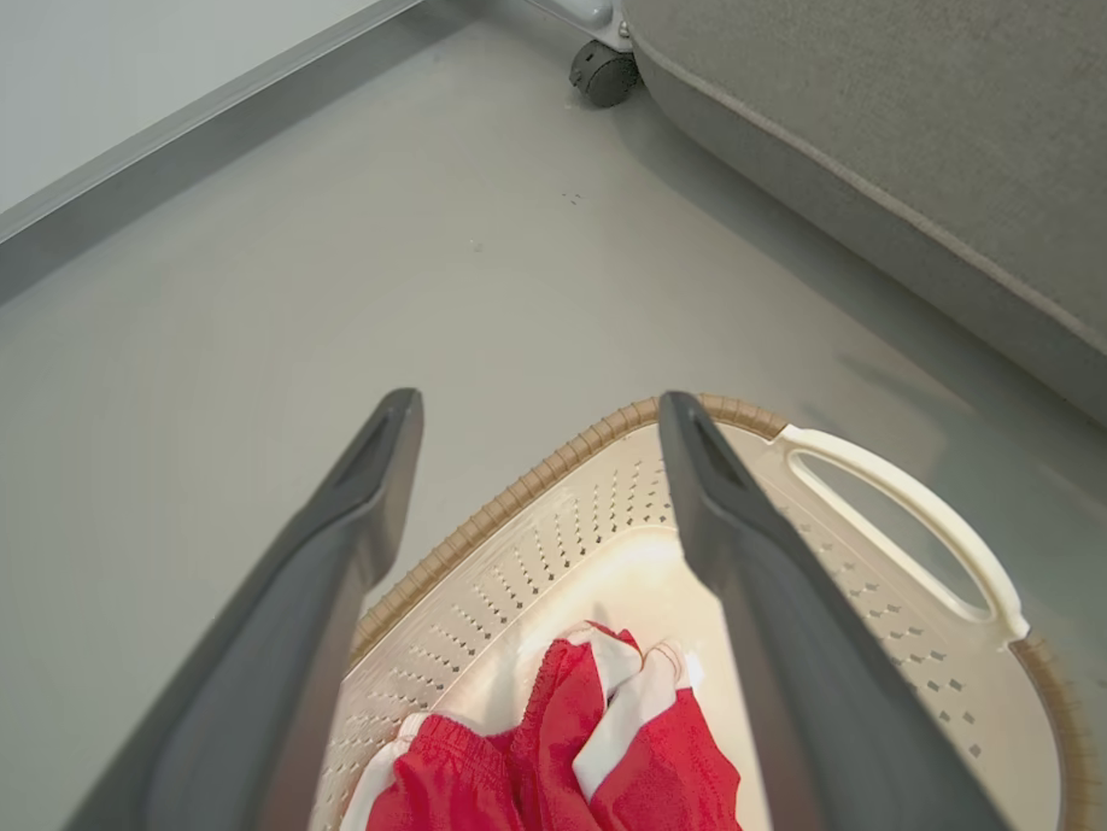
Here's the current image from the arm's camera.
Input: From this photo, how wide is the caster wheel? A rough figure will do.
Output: ~62 mm
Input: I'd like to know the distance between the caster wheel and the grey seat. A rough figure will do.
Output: ~316 mm
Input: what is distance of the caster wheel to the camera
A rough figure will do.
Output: ~532 mm
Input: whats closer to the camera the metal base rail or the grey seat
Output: The grey seat
